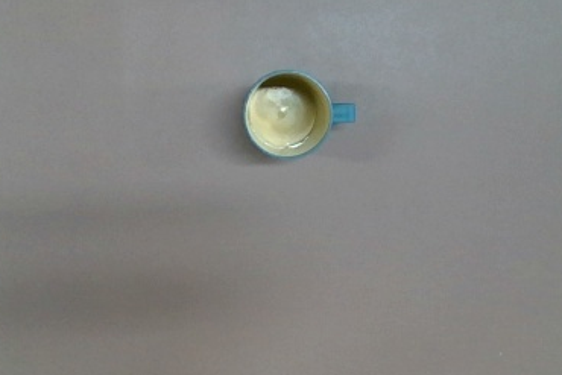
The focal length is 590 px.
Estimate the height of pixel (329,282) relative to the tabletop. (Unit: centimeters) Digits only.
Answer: 0.0
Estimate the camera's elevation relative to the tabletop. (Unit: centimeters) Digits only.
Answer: 64.2
